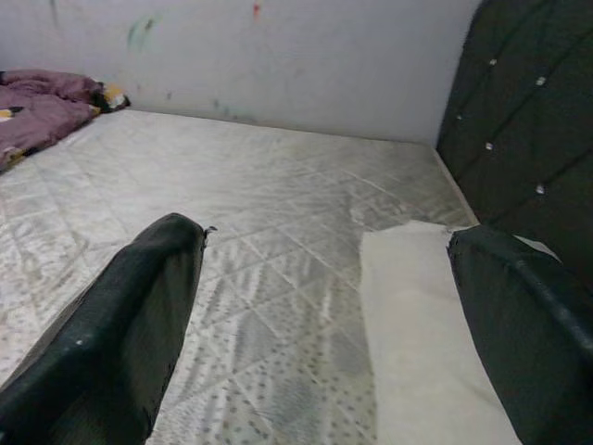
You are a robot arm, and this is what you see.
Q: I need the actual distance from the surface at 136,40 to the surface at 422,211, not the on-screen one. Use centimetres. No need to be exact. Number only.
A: 115
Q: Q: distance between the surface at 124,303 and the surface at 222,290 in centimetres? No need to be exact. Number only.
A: 63
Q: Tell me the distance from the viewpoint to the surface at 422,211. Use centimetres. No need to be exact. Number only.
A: 98
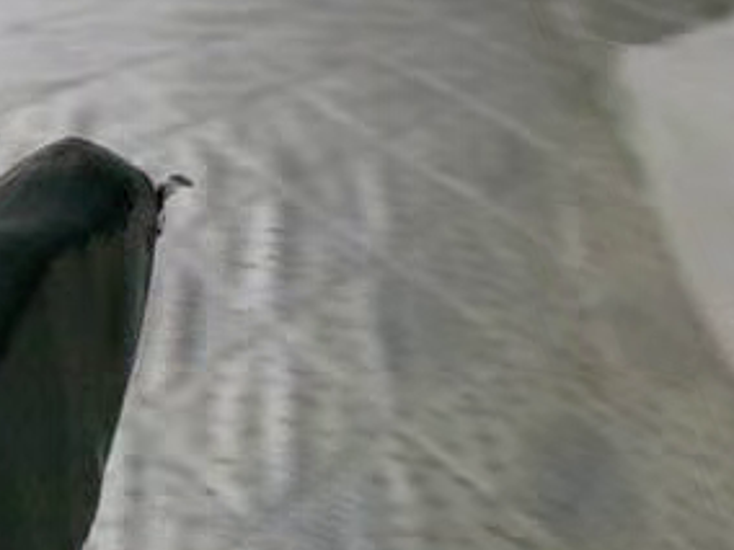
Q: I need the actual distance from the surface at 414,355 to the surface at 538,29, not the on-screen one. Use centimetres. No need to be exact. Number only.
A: 42
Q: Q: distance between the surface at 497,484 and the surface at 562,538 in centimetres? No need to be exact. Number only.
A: 4
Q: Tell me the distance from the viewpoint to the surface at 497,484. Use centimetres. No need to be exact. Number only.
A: 56
